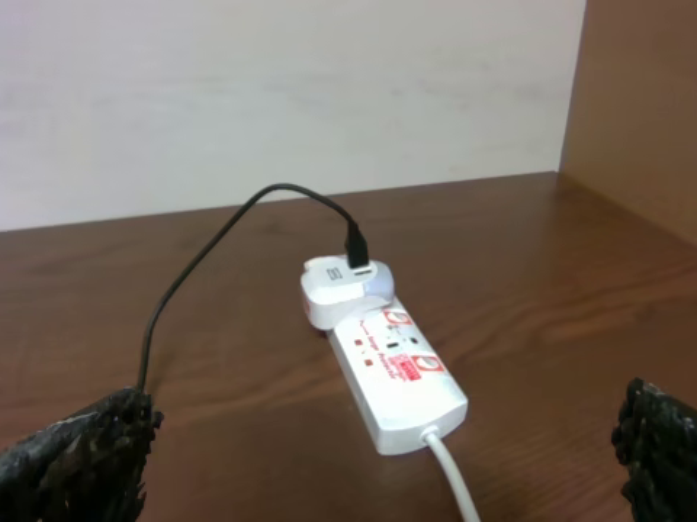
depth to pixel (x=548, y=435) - 29cm
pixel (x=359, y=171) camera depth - 64cm
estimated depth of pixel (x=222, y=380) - 34cm
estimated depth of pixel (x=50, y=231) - 56cm
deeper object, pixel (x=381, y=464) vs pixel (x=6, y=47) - pixel (x=6, y=47)
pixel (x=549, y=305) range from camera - 41cm
